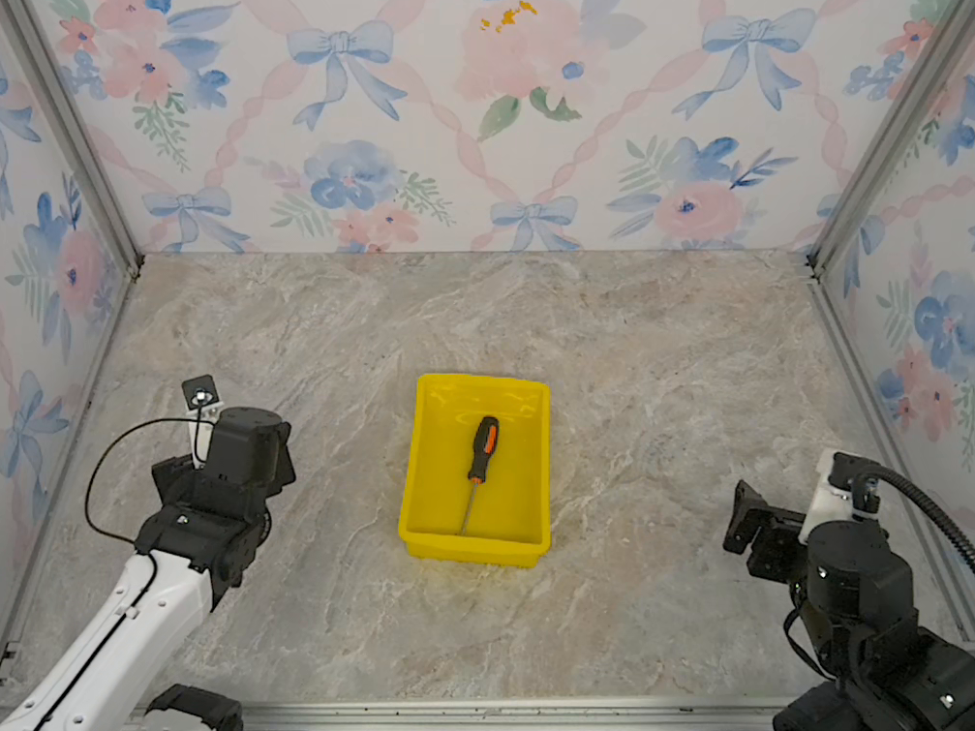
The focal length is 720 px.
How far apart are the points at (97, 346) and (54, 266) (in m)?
0.18
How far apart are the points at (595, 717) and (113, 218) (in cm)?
100.2
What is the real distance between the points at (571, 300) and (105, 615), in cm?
83.7
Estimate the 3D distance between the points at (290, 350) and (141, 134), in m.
0.39
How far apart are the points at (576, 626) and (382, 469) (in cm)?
31.5
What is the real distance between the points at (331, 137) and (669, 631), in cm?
80.8
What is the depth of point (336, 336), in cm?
112.3
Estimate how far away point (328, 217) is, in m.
1.21
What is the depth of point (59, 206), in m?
1.05
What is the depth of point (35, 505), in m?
0.98
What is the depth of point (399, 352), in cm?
110.3
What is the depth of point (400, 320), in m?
1.15
